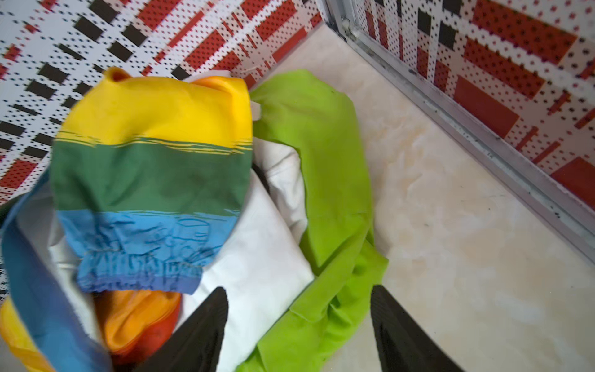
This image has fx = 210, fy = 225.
is the lime green cloth at (332, 180) on the gripper's right side
Return a boolean. true
